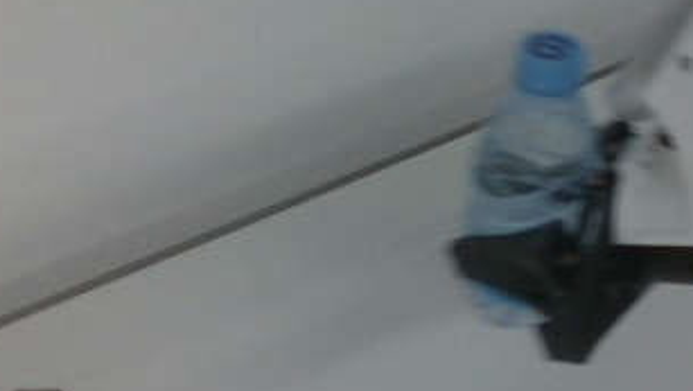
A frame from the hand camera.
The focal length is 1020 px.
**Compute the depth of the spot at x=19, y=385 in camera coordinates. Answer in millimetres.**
About 601 millimetres.

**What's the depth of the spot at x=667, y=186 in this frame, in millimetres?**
About 415 millimetres.

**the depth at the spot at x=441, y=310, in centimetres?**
About 63.7 centimetres.

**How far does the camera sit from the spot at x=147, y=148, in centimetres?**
About 67.6 centimetres.

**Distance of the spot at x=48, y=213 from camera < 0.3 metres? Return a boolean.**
False

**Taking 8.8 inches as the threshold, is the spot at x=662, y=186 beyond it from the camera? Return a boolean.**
True

